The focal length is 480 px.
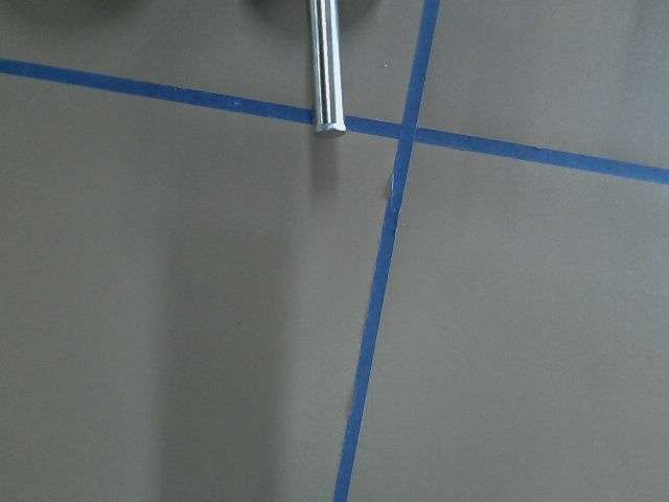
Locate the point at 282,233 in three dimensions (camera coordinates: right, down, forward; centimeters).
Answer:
(-3.7, -1.1, 33.5)

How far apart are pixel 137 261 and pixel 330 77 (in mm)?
185

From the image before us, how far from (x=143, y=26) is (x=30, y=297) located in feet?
0.675

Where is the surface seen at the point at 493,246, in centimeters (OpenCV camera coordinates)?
(10.8, -0.2, 33.2)

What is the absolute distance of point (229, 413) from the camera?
348mm

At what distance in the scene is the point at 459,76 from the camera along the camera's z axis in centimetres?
32.2

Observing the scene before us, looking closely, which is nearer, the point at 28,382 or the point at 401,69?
the point at 401,69

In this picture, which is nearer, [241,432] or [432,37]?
[432,37]

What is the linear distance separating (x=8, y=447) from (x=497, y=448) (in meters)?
0.357

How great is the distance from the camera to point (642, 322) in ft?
1.094

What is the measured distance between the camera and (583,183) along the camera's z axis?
0.326m

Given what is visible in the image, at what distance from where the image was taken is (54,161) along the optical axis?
33.6cm

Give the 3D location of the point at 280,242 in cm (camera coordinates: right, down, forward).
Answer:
(-3.8, -0.5, 33.6)

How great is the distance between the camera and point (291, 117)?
0.327 m

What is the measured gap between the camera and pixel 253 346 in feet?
1.126

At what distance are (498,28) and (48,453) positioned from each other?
43.7 cm

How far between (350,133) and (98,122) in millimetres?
173

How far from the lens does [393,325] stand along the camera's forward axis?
1.113ft

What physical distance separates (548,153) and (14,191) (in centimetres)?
37.0

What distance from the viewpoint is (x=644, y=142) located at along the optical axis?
0.323 metres
